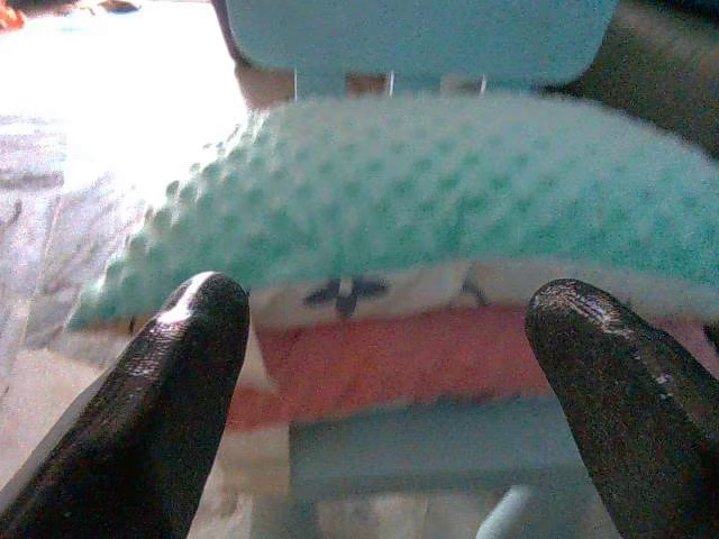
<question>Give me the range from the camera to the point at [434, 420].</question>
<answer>0.348 metres</answer>
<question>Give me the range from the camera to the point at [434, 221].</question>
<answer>0.249 metres</answer>
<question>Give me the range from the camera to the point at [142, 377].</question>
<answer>0.064 metres</answer>
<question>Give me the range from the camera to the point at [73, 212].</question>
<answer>1.055 metres</answer>
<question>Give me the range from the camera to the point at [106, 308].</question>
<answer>0.236 metres</answer>
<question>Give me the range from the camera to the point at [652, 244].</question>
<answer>0.249 metres</answer>
